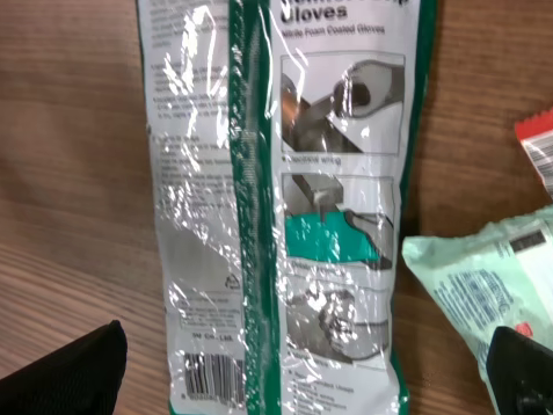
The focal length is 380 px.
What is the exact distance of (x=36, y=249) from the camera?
0.266 metres

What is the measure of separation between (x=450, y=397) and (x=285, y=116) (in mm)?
156

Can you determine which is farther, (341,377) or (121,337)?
(341,377)

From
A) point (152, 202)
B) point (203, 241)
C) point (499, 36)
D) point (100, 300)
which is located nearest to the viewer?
point (499, 36)

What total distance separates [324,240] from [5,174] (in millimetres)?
225

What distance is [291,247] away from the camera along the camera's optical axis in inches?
6.53

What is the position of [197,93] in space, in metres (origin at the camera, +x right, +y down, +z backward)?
(-0.035, -0.052, -0.174)

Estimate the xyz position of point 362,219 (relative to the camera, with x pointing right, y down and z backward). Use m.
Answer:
(0.035, 0.005, -0.152)

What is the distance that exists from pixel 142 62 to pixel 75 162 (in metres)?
0.083

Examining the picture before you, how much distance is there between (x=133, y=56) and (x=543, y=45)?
0.622 feet

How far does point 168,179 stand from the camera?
192 millimetres

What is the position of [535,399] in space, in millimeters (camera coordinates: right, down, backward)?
(53, 40, -73)

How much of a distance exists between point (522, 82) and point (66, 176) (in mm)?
248

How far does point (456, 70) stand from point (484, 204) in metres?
0.057

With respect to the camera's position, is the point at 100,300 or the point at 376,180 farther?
the point at 100,300

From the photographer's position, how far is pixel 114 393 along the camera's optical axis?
0.094 m

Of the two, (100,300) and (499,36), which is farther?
(100,300)

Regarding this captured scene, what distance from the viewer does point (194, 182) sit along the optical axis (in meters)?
0.185

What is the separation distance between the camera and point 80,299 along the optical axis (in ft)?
0.858

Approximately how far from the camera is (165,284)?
0.209 metres

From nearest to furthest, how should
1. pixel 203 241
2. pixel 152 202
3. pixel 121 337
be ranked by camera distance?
pixel 121 337 < pixel 203 241 < pixel 152 202

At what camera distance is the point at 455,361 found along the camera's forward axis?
17.3cm

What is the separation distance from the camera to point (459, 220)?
6.22 inches
